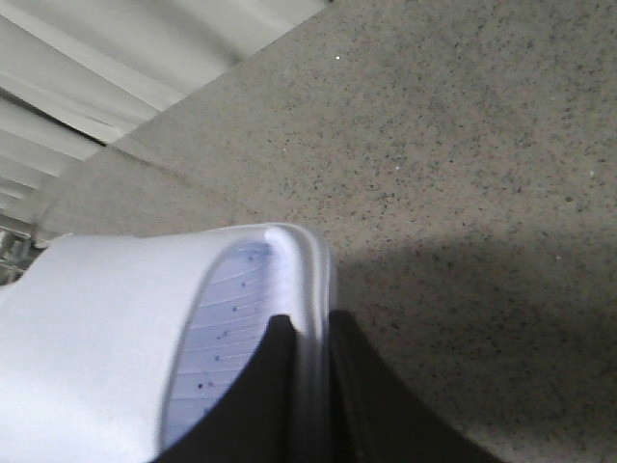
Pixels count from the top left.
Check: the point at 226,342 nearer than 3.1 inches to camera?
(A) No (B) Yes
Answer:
(A)
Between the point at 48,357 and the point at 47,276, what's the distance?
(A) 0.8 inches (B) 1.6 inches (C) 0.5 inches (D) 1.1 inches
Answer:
(B)
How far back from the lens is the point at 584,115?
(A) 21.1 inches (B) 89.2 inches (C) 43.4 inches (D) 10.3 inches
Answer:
(D)
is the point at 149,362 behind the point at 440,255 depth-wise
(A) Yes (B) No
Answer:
(B)
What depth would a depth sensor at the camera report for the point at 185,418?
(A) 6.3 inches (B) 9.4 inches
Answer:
(A)
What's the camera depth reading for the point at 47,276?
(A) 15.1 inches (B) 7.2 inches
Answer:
(B)
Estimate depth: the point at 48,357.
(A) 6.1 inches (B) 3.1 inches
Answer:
(A)
